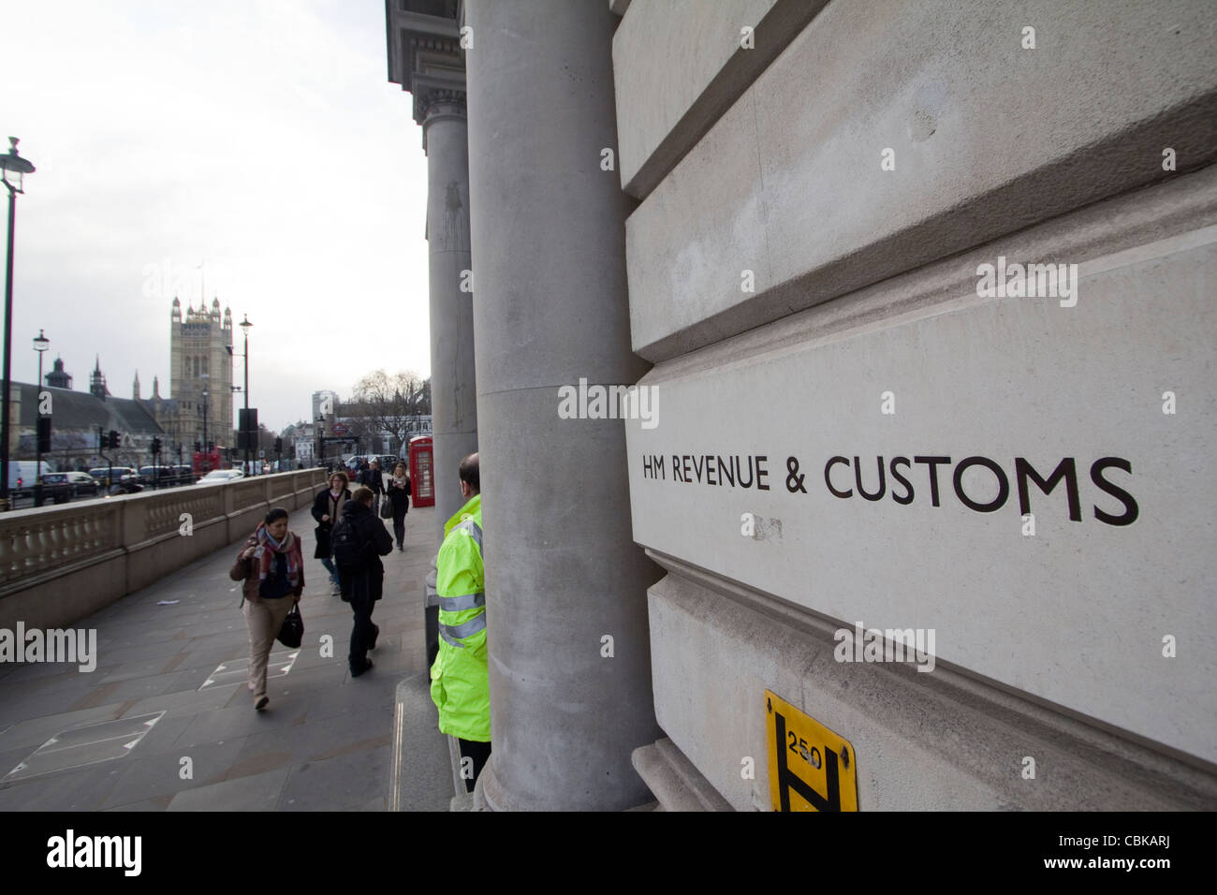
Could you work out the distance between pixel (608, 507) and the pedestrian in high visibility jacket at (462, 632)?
Estimated: 1.19 metres.
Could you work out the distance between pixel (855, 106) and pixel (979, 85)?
Estimated: 0.35 metres.
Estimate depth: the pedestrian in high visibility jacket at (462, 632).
Depth: 3.74 metres.
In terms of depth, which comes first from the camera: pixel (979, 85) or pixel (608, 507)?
Pixel (979, 85) is closest.
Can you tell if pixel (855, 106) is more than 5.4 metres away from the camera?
nope
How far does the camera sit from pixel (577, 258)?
Around 3.21 metres.
